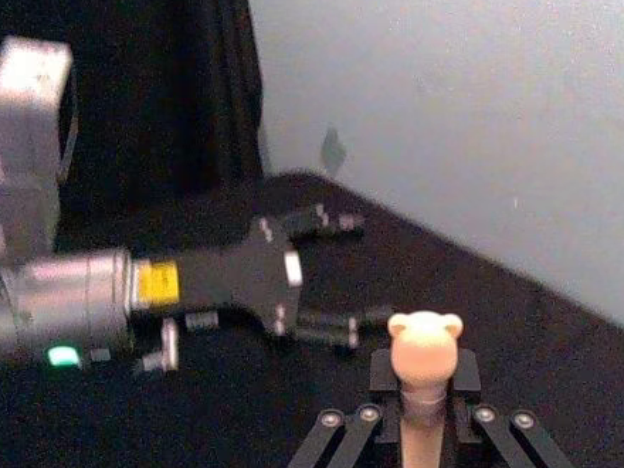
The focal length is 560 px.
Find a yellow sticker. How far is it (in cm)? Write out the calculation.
Pixel: (159, 280)
Opposite edges: (137, 285), (177, 282)
Size in the image = sqrt((177 - 137)**2 + (285 - 282)**2) = 40 px
Actual size ~ 2.1 cm
Depth = focal length * actual size / size in the image = 560 * 2.1 / 40 = 29.4 cm
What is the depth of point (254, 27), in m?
0.889
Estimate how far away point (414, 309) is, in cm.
52.0
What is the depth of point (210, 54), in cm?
86.7
